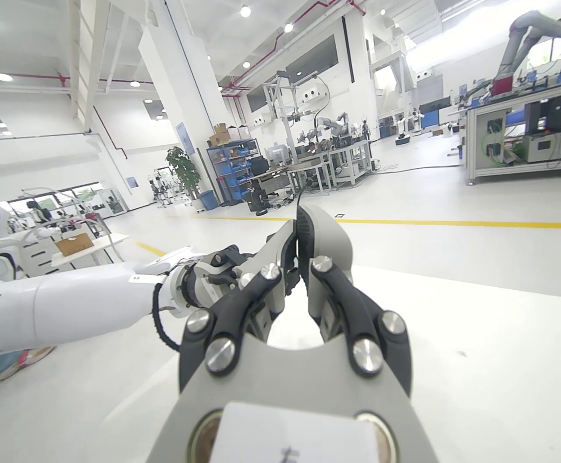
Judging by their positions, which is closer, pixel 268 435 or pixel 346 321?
pixel 268 435

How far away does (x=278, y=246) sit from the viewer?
0.104 m

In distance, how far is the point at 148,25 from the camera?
3.326 metres

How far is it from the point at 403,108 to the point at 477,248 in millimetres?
5683

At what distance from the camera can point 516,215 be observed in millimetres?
1612

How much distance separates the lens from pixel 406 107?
560.3 cm

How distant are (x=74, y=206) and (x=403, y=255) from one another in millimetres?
7846

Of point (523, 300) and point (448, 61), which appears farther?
point (448, 61)

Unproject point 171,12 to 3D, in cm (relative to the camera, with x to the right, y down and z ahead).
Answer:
(-226.3, -367.5, 350.9)

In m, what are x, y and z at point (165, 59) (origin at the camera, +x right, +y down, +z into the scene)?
(-2.378, -2.828, 3.526)

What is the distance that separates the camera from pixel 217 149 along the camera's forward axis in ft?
13.589

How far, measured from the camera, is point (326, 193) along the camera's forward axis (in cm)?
380.3

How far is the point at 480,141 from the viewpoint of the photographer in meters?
2.321

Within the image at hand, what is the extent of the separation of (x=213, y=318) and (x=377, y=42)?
26.125 ft

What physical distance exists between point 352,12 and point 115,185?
854.8cm

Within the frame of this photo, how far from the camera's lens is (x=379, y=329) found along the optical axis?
6.7cm

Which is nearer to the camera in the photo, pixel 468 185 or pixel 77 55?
pixel 468 185
